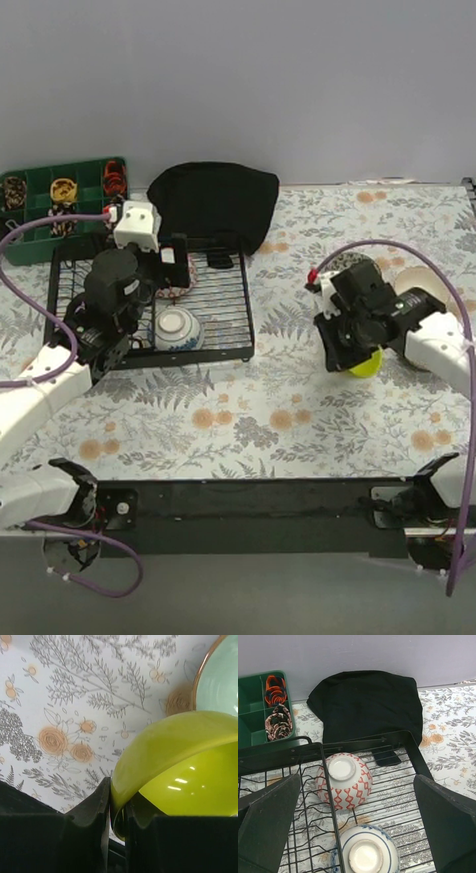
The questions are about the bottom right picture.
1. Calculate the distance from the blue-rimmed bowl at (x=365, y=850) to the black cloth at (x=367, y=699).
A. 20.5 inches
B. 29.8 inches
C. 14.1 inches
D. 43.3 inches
C
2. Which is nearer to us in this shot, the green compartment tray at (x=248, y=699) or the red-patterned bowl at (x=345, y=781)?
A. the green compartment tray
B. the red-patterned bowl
B
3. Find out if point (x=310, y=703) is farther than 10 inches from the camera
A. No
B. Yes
B
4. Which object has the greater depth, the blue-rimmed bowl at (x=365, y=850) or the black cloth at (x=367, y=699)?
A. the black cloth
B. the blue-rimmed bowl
A
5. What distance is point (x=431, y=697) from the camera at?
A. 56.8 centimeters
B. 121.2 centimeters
A
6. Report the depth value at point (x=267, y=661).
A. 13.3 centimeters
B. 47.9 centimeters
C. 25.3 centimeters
B
